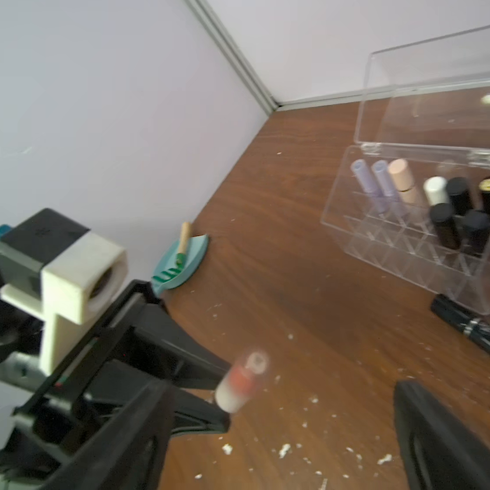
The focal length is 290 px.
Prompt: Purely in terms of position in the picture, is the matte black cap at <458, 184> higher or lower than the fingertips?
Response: higher

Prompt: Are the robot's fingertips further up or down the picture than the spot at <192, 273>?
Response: down

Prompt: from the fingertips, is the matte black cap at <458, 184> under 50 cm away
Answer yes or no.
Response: yes

